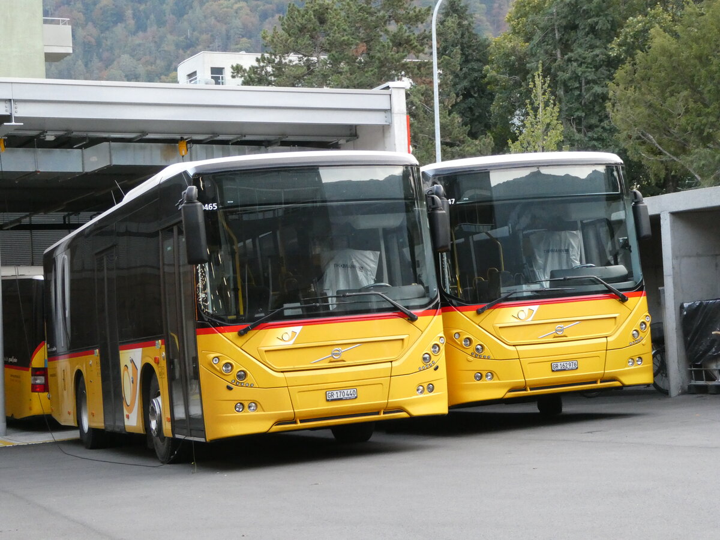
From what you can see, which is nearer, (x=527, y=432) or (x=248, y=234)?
(x=248, y=234)

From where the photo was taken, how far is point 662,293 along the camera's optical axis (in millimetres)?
18109

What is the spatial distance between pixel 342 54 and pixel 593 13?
44.1 feet

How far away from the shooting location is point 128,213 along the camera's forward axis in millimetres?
13320

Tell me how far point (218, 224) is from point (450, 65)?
50960 mm

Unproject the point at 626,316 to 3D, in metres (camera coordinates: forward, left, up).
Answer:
(13.24, -3.14, -0.55)

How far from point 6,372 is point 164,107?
6.48 metres

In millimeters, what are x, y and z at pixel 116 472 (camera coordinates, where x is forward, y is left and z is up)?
(12383, 2680, -2230)

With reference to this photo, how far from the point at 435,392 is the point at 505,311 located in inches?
73.9

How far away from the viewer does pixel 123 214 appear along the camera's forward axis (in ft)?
44.5

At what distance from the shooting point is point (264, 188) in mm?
11102

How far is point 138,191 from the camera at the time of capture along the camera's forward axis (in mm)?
13133

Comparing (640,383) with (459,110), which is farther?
(459,110)

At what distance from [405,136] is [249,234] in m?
10.7

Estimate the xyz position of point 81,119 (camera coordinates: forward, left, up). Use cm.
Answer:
(1923, 477, 257)

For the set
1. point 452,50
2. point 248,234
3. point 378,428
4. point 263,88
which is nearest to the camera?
point 248,234

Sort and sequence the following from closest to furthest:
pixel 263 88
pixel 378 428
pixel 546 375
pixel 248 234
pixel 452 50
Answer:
pixel 248 234 → pixel 546 375 → pixel 378 428 → pixel 263 88 → pixel 452 50

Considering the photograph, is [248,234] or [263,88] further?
[263,88]

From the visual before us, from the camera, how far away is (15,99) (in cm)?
1848

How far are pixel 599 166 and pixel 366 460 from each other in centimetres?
478

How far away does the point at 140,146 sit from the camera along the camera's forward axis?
2231 centimetres

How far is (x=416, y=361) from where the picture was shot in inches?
448

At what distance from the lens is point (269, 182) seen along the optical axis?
11.1 m
